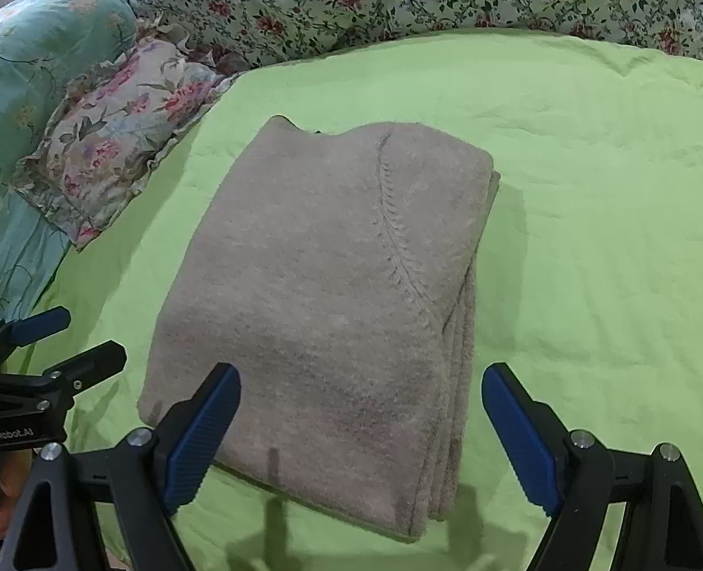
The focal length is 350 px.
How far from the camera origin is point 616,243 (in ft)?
0.634

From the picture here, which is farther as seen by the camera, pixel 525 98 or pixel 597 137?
pixel 525 98

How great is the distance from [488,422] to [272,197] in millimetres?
204

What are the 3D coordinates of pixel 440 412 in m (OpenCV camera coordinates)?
(0.042, 0.060, 0.152)

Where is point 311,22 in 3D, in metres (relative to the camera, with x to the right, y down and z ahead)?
(-0.064, -0.394, 0.410)

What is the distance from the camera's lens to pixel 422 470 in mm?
143

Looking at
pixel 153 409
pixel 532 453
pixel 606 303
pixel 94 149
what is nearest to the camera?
pixel 532 453

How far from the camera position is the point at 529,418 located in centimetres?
8.2

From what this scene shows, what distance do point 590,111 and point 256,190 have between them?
323 mm

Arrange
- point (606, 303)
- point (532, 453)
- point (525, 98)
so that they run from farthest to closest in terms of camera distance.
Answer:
point (525, 98) > point (606, 303) > point (532, 453)

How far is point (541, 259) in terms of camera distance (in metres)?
0.214

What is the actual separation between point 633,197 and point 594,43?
25.9cm

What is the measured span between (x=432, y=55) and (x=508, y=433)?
0.433 m

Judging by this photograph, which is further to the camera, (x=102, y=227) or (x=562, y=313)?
(x=102, y=227)

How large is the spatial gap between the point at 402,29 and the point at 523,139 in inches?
11.01

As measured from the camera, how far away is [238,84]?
0.504 m

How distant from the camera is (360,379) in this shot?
0.169 m

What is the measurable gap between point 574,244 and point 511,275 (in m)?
0.055

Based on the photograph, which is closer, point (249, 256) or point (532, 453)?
point (532, 453)

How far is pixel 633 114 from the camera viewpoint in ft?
0.754

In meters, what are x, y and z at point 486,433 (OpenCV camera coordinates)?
(0.077, 0.085, 0.175)

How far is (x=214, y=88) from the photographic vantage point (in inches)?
19.97

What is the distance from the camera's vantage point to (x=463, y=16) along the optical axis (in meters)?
0.346
